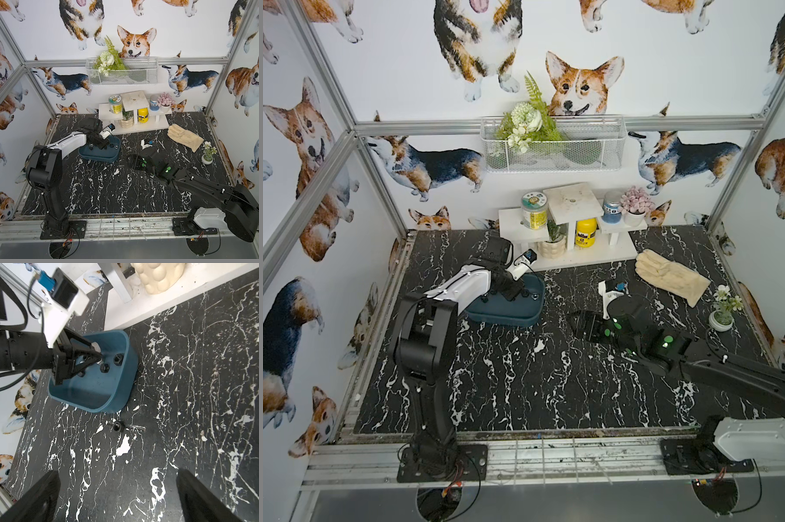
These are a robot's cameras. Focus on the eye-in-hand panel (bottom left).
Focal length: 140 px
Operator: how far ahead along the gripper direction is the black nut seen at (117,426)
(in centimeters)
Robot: 17.9
